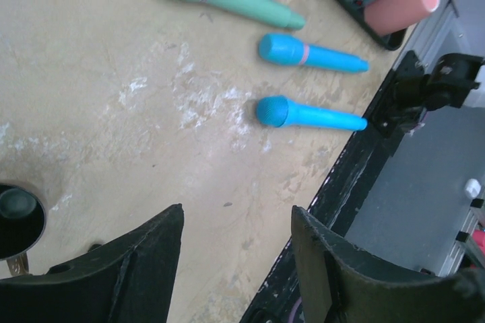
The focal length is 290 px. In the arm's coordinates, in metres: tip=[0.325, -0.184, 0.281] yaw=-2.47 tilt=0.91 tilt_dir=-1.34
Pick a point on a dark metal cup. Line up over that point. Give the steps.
Dark metal cup: at (1, 221)
Spot straight below the gripper: (148, 173)
Gap right in the picture ≈ -0.149 m
Gap up in the picture ≈ -0.043 m
Picture right, in the arm's axes = (cos(yaw), sin(yaw)) = (cos(-2.47), sin(-2.47)) = (-0.783, -0.622)
Picture up, in the arm's axes = (-sin(yaw), cos(yaw)) = (0.622, -0.783)
Move = gap right × picture right + gap up × picture up = -0.149 × (-0.783, -0.622) + (-0.043) × (0.622, -0.783) = (0.090, 0.126) m
New position = tip + move = (0.325, -0.184) + (0.090, 0.126) = (0.415, -0.058) m
Distance to move = √(0.090² + 0.126²) = 0.155 m
Lined up before the move (within 0.02 m)? 0.155 ≥ 0.02, so no
